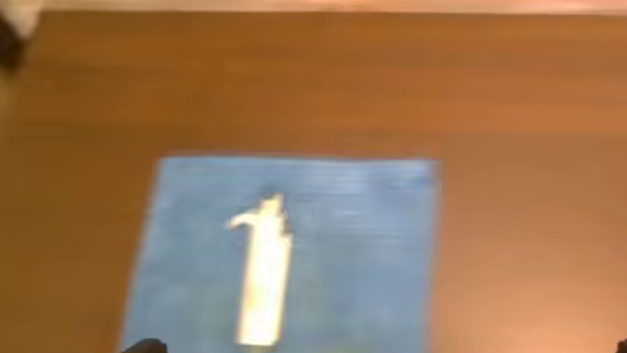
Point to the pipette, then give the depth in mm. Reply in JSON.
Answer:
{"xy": [261, 272], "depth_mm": 533}

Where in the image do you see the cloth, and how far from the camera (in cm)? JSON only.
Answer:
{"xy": [358, 291], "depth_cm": 51.2}

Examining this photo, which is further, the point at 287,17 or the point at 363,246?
the point at 287,17

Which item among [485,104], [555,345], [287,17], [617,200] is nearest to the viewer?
[555,345]

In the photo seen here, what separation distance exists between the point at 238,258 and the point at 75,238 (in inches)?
6.88

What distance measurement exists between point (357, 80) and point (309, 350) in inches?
11.28

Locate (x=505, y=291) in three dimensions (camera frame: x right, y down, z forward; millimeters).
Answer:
(183, 109, 491)

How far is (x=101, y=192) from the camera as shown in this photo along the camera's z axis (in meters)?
0.593

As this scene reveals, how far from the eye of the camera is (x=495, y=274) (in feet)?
1.630

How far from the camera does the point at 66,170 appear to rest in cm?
60.8

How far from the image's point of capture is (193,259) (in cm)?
55.0

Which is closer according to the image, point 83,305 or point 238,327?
point 238,327

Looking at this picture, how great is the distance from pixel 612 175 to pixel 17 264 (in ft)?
2.006

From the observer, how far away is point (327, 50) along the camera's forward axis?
60.6 centimetres

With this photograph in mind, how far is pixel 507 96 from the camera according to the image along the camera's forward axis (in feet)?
1.813

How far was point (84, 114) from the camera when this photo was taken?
2.060ft

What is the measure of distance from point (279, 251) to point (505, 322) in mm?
227

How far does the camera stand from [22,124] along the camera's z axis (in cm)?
63.7

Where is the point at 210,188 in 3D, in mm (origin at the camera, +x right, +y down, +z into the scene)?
(-104, 13, 570)
